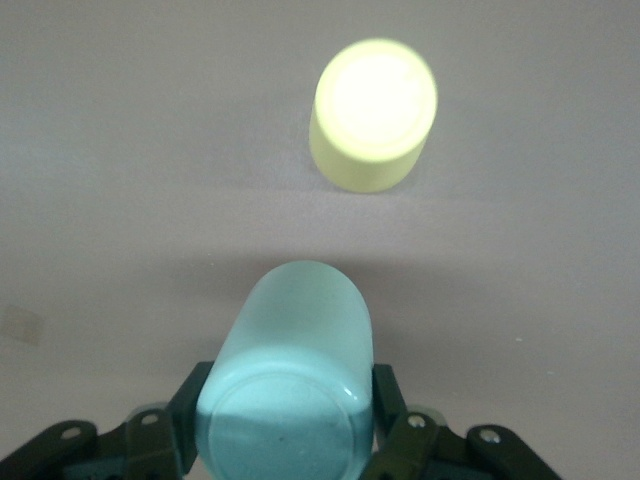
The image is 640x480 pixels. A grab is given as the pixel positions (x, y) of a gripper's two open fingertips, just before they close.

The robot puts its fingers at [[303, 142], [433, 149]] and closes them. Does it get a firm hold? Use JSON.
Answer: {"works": true}

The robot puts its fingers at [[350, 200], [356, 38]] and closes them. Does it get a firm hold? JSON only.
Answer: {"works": true}

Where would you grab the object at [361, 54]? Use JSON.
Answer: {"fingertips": [[297, 103], [438, 148]]}

